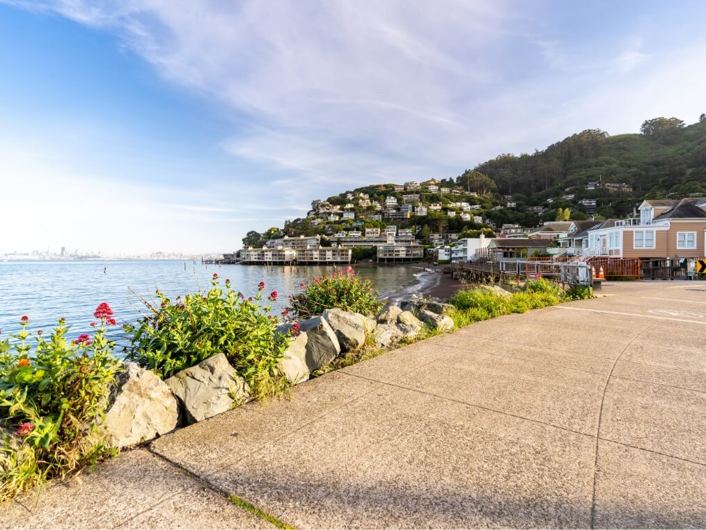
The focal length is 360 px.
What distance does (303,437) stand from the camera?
2789 mm

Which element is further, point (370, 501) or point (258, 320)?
point (258, 320)

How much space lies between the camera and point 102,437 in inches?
99.3

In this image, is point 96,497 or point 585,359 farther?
point 585,359

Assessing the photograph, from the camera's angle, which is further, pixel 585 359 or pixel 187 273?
pixel 187 273

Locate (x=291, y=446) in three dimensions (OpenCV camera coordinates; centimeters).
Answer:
(-46, 135, 264)

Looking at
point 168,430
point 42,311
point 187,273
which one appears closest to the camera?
point 168,430

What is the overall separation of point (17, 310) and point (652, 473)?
1234 inches

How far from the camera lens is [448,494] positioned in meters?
2.09

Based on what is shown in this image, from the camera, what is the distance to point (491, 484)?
2.19m

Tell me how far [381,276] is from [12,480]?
53.3 meters

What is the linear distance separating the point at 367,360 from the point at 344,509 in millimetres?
2927

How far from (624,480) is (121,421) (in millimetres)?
3481

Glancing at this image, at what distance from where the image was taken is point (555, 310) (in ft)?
29.2

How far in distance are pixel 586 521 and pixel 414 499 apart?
897 millimetres

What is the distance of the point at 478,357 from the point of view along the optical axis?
16.0ft

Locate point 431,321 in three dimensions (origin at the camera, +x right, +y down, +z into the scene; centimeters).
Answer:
(147, 106, 667)

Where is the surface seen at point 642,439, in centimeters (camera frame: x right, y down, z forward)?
(222, 134, 273)

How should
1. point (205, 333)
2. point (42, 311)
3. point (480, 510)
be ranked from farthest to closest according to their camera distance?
point (42, 311) > point (205, 333) > point (480, 510)

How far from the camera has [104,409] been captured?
2.61 m

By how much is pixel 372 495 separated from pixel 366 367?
2.47m

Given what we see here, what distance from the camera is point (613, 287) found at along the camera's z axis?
53.3 feet

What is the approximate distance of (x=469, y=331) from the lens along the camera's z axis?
6.54 meters
